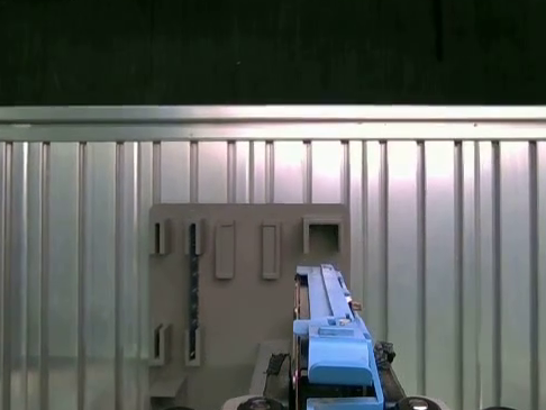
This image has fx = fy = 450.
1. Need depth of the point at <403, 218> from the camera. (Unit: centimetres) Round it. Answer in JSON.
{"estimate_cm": 46}
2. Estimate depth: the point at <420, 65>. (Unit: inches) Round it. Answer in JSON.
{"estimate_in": 49}
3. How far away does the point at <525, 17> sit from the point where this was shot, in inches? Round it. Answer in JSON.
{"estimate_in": 48}
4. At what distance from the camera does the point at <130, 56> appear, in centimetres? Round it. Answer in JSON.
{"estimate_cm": 130}
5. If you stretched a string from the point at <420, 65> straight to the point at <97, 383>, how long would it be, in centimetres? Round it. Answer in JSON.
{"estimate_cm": 113}
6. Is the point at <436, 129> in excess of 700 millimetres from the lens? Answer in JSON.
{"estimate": false}
